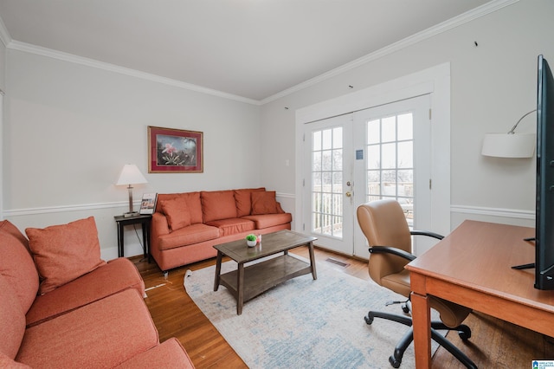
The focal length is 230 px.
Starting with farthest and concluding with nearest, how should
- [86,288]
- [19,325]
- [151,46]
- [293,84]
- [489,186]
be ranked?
[293,84] → [151,46] → [489,186] → [86,288] → [19,325]

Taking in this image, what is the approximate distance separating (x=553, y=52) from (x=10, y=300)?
3936 mm

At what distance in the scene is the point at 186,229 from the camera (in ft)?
10.2

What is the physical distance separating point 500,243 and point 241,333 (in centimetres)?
186

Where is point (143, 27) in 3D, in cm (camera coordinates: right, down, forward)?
(-138, -162, 239)

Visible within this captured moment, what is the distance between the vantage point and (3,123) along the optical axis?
2590 mm

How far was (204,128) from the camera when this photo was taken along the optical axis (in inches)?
163

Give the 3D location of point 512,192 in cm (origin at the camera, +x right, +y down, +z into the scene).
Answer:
(214, 7, 210)

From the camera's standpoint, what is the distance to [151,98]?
3.59 metres

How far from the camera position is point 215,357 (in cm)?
155

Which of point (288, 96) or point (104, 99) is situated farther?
point (288, 96)

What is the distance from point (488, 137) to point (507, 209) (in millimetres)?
692

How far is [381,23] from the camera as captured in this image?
239 cm

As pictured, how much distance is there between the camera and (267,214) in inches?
164

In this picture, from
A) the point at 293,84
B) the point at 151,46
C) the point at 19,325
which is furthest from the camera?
the point at 293,84

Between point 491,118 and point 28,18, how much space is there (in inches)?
179

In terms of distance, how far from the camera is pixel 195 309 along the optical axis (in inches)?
82.2

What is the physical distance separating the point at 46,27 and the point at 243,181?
3271 millimetres

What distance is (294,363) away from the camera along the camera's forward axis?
148 cm

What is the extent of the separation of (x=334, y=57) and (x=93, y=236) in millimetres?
3336

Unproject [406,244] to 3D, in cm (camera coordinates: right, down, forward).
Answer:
(107, 50, 191)
